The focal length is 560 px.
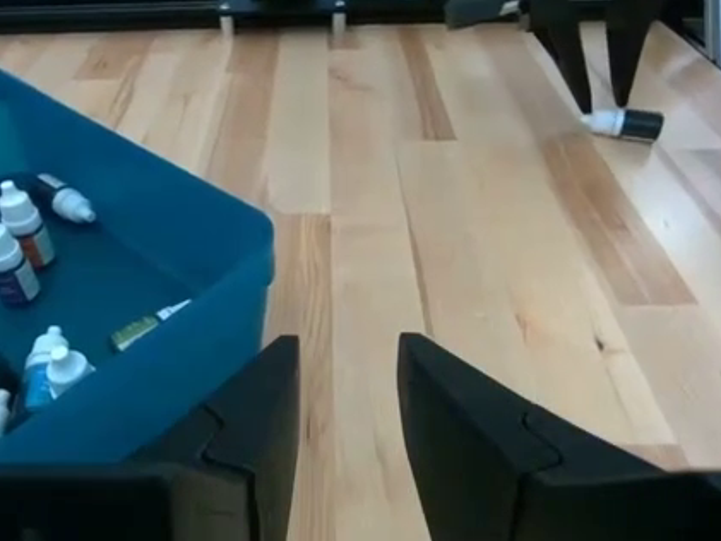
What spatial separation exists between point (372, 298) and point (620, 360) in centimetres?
11.5

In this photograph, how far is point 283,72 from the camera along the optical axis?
0.459 metres

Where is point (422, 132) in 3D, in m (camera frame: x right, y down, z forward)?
(0.042, -0.097, 0.396)

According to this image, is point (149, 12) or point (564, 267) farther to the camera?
point (149, 12)

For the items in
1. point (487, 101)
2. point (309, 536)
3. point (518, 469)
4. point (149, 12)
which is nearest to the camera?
point (518, 469)

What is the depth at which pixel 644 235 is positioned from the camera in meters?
0.323

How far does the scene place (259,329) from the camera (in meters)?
0.240

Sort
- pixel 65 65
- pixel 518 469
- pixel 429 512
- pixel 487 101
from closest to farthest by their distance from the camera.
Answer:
pixel 518 469 → pixel 429 512 → pixel 487 101 → pixel 65 65

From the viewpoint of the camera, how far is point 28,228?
267 millimetres

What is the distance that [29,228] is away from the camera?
267 millimetres

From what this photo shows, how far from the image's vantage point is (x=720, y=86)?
0.459 m

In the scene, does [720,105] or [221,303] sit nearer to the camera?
[221,303]

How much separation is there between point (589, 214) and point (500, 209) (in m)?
0.051

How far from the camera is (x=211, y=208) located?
0.233 m

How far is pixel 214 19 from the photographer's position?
1.723 feet

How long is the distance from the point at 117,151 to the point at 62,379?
0.119 meters

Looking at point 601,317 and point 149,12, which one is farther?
point 149,12

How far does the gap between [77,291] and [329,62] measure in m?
0.301

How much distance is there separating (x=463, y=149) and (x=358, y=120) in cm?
8.0

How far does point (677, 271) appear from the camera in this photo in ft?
0.995

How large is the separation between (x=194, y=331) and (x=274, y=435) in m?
0.134

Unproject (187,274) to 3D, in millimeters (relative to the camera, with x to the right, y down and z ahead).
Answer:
(-89, 2, 276)

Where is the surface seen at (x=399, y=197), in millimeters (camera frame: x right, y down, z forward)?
(23, -44, 341)
